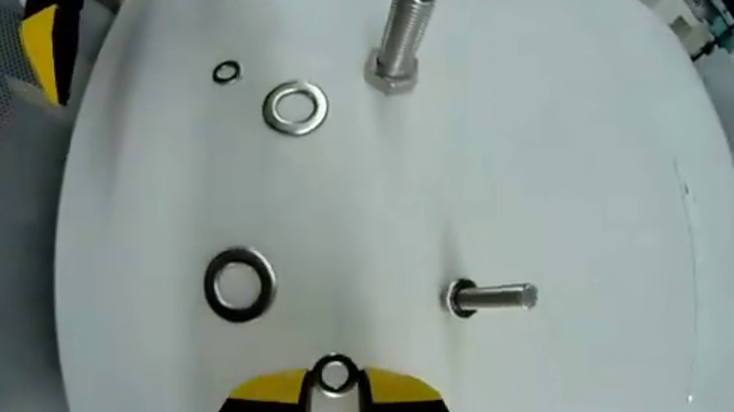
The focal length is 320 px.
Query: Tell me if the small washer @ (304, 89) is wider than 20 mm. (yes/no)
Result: Yes.
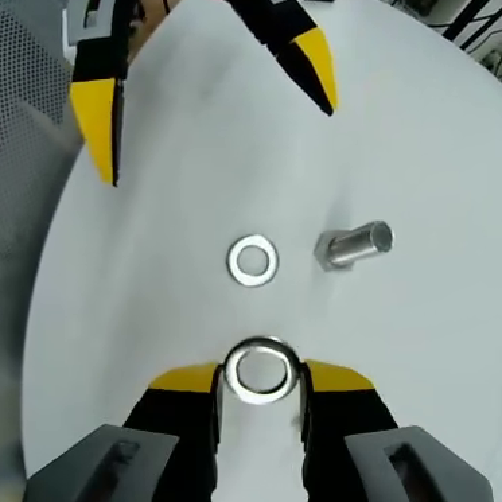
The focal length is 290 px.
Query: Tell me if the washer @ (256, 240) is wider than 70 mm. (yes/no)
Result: No.
